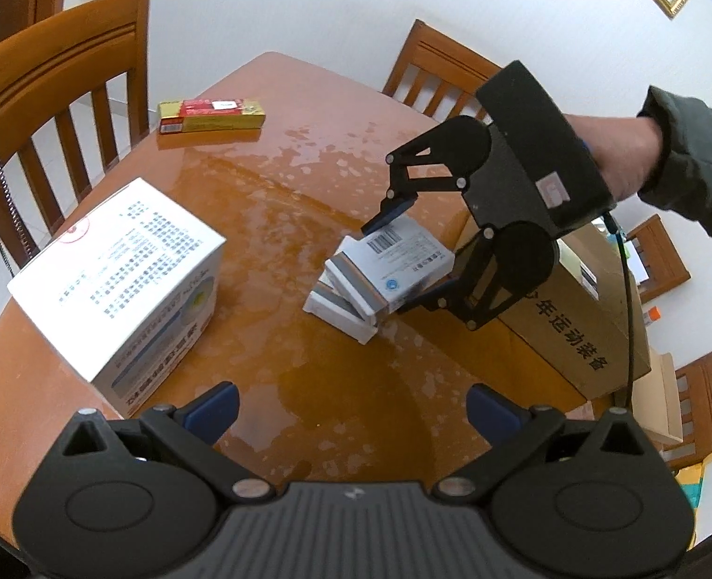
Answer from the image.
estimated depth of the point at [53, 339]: 111mm
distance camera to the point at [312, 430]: 230mm
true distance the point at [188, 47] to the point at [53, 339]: 1406mm
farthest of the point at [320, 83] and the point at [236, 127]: the point at [320, 83]
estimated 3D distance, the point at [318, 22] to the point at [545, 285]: 1111mm
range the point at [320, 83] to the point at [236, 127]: 245mm
